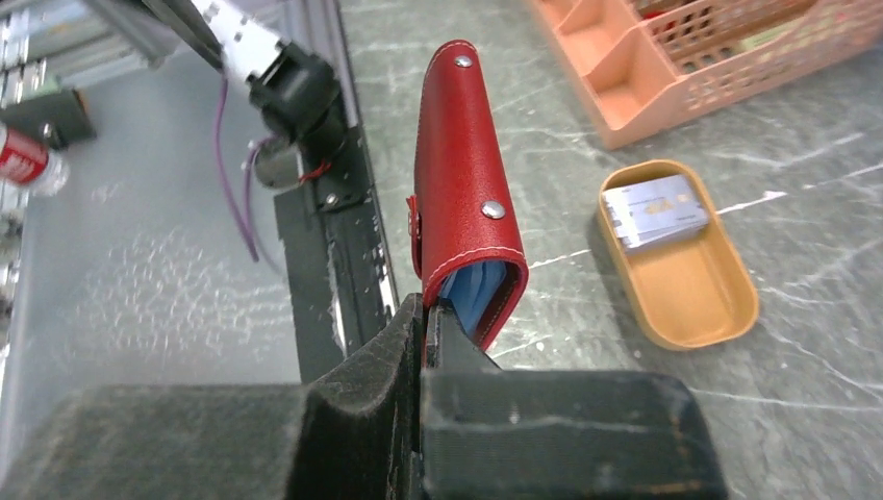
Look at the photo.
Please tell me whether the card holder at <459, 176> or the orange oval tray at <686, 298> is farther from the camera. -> the orange oval tray
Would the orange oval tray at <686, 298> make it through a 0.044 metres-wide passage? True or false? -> false
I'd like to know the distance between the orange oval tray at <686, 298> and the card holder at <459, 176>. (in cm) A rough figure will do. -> 40 centimetres
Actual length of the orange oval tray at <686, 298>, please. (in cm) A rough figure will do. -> 19 centimetres
